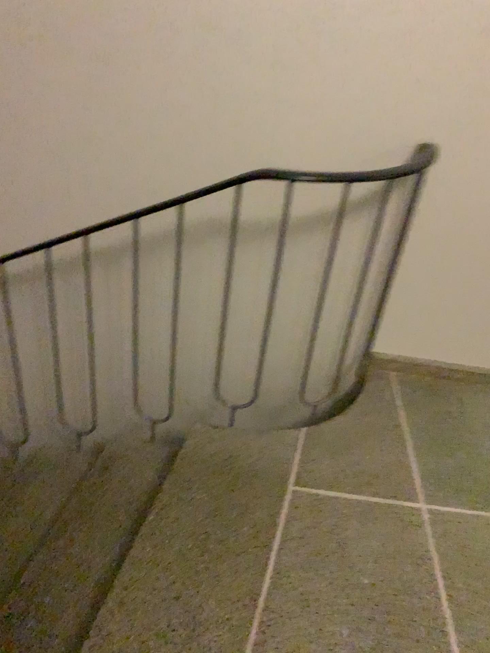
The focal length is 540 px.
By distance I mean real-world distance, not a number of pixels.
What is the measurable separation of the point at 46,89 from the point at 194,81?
502 millimetres

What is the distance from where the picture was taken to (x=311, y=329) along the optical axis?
83.8 inches

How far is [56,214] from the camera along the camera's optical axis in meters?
2.04

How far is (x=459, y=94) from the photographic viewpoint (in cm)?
170

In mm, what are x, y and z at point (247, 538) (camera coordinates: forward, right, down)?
(1511, 10, 611)

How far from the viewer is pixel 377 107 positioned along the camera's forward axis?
1.74 meters

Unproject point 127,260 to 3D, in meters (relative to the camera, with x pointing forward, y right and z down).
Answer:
(2.13, -0.46, -0.23)

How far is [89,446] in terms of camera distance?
2189 mm

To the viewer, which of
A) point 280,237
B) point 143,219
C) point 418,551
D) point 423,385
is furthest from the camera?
point 423,385

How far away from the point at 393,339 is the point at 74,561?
1.43 meters

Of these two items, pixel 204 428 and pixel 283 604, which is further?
pixel 204 428

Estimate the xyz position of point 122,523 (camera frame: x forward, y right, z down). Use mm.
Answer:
(1664, -373, 625)

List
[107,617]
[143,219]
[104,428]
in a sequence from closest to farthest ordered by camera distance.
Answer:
1. [107,617]
2. [143,219]
3. [104,428]

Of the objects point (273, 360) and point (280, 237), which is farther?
point (273, 360)

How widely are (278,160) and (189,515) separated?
46.8 inches

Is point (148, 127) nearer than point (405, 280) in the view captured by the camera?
Yes

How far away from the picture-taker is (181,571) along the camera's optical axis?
1.42m

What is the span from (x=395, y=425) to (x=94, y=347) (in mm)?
1293

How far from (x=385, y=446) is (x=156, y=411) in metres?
1.08

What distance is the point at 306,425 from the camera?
6.47 feet

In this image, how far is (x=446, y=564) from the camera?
59.8 inches

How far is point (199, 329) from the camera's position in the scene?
2262 mm

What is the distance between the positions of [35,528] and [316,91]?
5.51 ft
